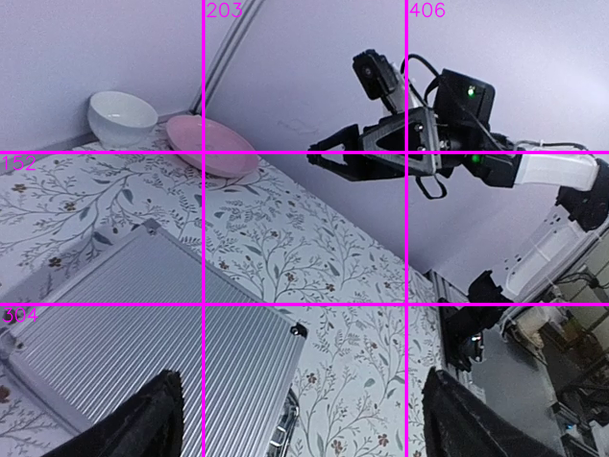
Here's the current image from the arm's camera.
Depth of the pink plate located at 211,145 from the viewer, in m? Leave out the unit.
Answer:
0.631
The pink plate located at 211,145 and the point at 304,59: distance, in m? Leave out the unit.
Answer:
0.288
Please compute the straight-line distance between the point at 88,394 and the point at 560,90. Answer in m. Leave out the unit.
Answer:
0.917
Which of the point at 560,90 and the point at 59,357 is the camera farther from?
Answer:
point at 560,90
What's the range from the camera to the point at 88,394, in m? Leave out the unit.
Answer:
0.164
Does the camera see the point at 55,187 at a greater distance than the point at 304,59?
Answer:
no
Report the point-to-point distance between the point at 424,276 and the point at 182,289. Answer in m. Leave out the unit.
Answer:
0.684
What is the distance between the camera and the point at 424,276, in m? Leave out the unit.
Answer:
0.812
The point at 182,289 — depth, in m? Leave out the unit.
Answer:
0.277
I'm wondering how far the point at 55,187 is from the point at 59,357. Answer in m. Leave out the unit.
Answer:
0.265
